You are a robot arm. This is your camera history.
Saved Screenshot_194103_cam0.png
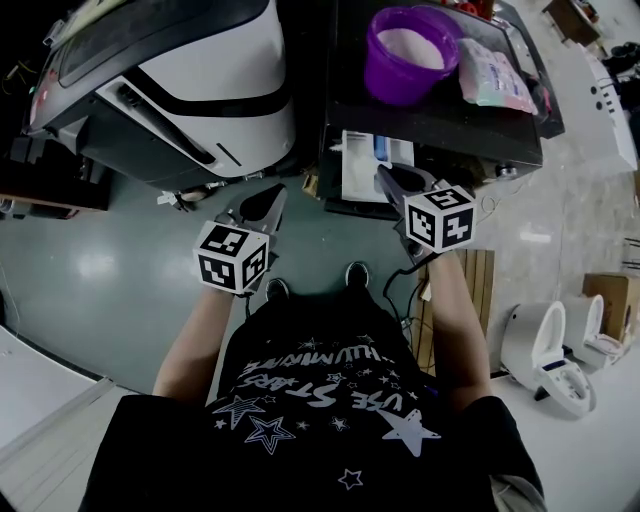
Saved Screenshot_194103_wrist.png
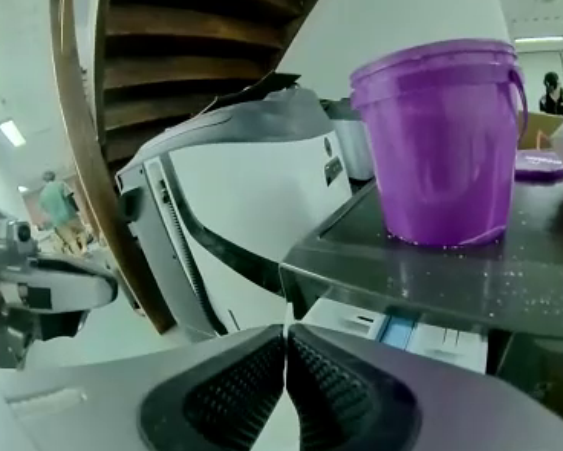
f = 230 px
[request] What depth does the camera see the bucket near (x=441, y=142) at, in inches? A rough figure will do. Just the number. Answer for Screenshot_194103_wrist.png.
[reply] 6
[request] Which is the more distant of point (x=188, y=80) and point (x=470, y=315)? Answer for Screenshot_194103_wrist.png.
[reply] point (x=188, y=80)
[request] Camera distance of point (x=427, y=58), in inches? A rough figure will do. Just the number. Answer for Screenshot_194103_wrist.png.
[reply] 5
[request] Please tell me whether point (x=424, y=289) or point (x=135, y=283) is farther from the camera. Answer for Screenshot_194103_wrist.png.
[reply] point (x=135, y=283)
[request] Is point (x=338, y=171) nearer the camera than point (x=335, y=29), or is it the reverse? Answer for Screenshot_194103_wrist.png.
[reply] point (x=338, y=171)
